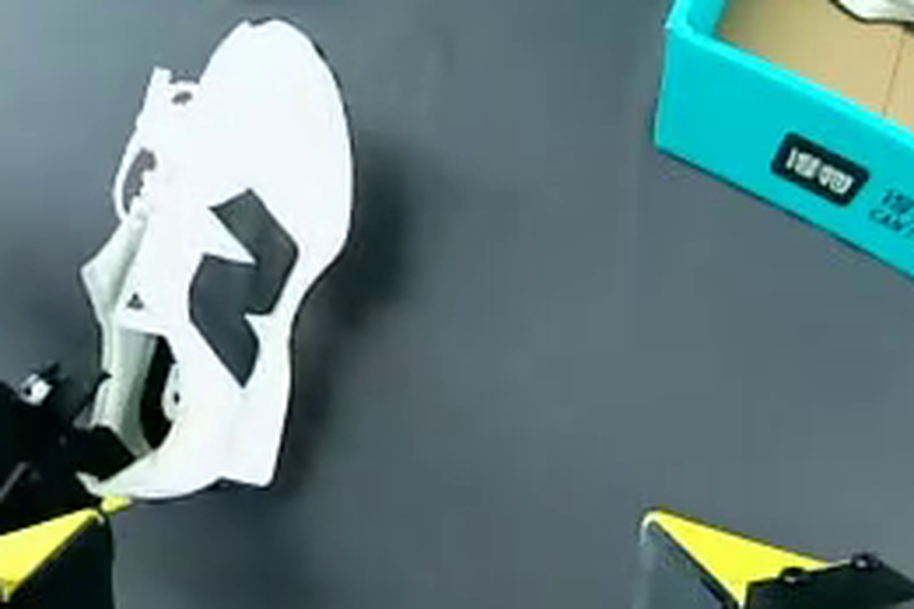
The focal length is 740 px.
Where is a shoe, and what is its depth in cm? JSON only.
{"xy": [232, 194], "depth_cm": 39.4}
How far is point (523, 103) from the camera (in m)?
0.516
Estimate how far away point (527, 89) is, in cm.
51.9
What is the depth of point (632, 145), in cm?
48.4
